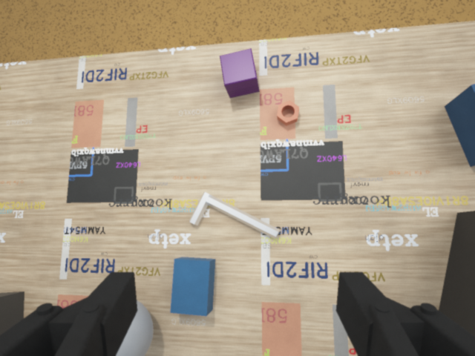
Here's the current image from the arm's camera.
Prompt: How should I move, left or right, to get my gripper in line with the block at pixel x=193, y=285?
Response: left

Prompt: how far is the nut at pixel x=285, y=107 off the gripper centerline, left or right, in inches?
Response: right: 2 in

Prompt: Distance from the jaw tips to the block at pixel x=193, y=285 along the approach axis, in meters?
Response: 0.13 m

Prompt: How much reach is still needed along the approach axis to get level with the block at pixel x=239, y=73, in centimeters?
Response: 19 cm

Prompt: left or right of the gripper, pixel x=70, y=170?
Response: left

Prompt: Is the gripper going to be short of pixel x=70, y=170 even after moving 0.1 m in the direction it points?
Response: yes

